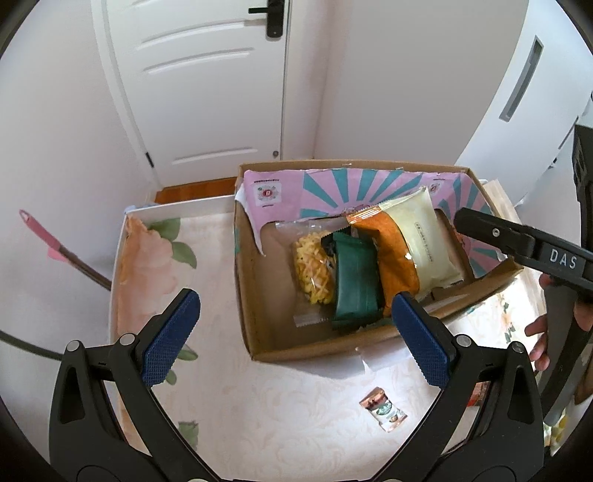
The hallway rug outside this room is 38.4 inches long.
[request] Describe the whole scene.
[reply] An open cardboard box holding several packets sits on a table with a pale floral covering, and a small wrapped item lies in front of it. Black gripper jaws with blue pads reach in from the bottom of the view, and a hand holds a black device at the right. White walls and a white door with a black handle are in the background.
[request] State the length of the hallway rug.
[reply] 38.4 inches
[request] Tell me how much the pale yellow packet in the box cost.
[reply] The photo doesn't show what the packet cost, so I can't tell.
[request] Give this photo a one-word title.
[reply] Unpacking
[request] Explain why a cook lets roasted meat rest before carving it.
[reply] Resting lets the juices settle back through the meat, so less runs out when it's cut.
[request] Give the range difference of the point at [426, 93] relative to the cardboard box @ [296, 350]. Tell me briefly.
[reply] The front-to-back separation from the cardboard box @ [296, 350] back to the point at [426, 93] is 23.7cm.
